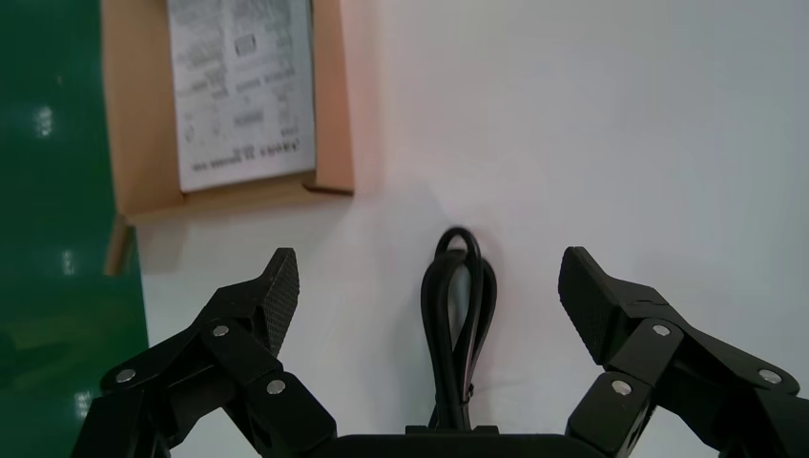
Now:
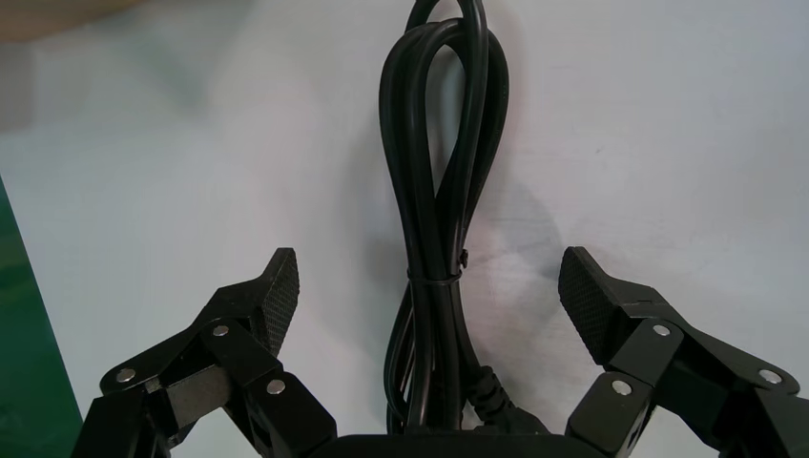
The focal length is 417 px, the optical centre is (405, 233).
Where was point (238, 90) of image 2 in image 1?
[330, 262]
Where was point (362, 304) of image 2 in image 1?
[403, 411]
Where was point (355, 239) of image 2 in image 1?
[401, 365]
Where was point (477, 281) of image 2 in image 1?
[483, 400]
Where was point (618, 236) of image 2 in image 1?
[573, 376]
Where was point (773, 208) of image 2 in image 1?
hidden
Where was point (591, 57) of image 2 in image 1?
[549, 267]
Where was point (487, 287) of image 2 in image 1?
[490, 405]
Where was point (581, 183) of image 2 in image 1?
[547, 340]
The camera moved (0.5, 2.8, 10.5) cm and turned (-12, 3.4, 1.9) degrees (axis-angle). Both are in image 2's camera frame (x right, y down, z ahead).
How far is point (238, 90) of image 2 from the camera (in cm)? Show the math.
Same point in image 1: (330, 262)
Lens distortion: small
With the camera's turn undone = (330, 262) rotated by (12, -3.4, -1.9) degrees = (303, 177)
Parallax in y = 177 - 90 = 87 px
Pixels from centre = 177 - 233 = -56 px
Depth = (focal length * move down - pixels from centre * move ahead) / parallax = (417 * 2.8 - (-56) * 10.5) / 87 = (1167.6 - (-588)) / 87 = 1755.6 / 87 = 20.2 cm
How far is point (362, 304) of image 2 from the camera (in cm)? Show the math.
Same point in image 1: (403, 411)
Lens distortion: small
With the camera's turn undone = (403, 411) rotated by (12, -3.4, -1.9) degrees = (383, 315)
Parallax in x = 383 - 362 = 21 px
Pixels from centre = 383 - 405 = -22 px
Depth = (focal length * move right - pixels from centre * move ahead) / parallax = (417 * 0.5 - (-22) * 10.5) / 21 = (208.5 - (-231)) / 21 = 439.5 / 21 = 20.9 cm
